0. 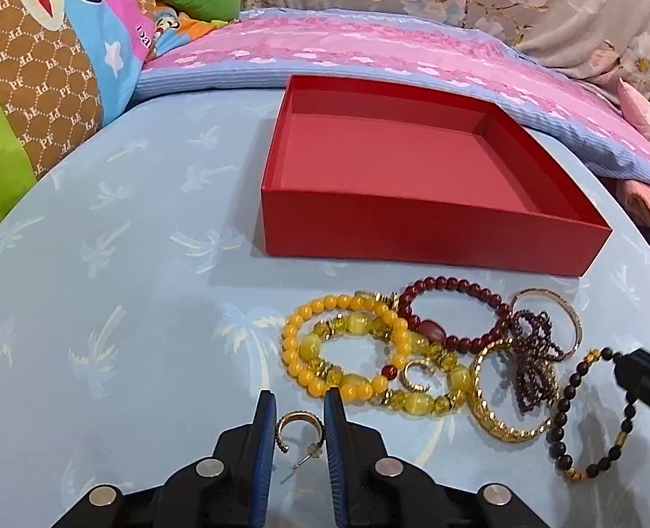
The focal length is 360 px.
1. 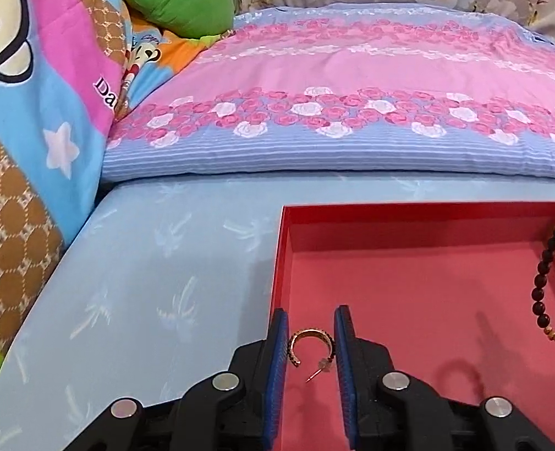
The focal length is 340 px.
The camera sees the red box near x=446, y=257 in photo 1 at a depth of 9.6 inches.
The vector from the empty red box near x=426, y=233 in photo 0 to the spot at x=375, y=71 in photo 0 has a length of 14.2 inches.
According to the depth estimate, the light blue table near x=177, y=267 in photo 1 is 11.0 inches from the camera.
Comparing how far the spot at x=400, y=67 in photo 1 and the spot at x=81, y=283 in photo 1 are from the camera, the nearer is the spot at x=81, y=283 in photo 1.
